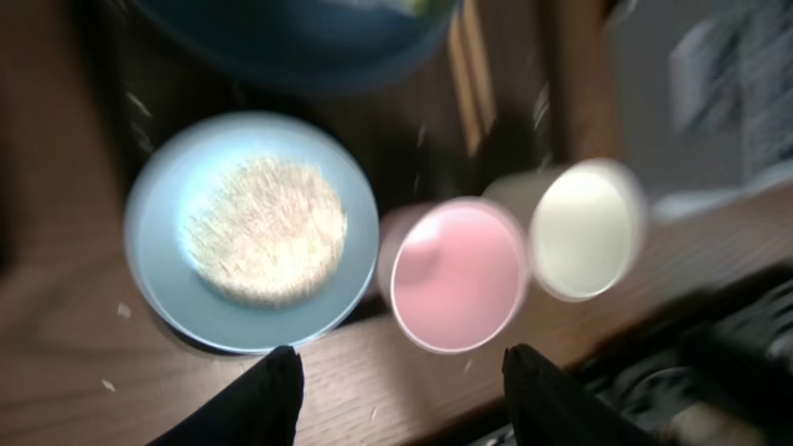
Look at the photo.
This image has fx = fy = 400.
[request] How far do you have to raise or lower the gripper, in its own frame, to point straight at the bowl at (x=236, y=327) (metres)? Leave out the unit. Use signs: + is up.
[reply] -0.076
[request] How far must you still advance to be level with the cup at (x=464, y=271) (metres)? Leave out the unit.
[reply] 0.135
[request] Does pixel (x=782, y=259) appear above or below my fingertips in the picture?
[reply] above
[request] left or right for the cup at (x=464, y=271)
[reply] right
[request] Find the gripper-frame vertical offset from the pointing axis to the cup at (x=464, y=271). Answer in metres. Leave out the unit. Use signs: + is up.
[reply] -0.061
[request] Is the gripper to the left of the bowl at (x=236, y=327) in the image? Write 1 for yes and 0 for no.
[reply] 0
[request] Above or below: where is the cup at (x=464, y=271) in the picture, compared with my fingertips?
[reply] above
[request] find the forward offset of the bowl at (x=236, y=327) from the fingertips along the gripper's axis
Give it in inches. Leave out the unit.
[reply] 4.0
